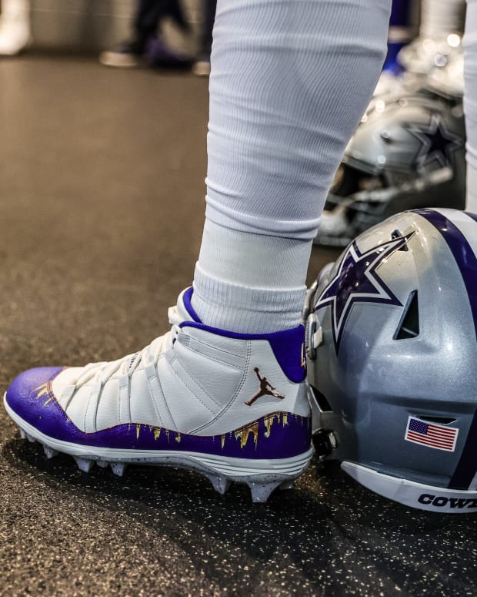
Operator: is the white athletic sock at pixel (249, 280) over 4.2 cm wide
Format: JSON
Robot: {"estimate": true}
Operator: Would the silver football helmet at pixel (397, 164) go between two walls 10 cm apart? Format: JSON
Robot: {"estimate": false}
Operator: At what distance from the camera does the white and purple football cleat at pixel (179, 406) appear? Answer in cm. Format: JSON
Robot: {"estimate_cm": 107.6}
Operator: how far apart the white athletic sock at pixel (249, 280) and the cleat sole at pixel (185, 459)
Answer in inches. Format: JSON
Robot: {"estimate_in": 7.7}
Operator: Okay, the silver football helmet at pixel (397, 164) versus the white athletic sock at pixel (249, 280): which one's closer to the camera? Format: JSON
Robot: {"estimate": "white athletic sock"}
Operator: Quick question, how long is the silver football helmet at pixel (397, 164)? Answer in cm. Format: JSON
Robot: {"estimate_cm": 35.5}
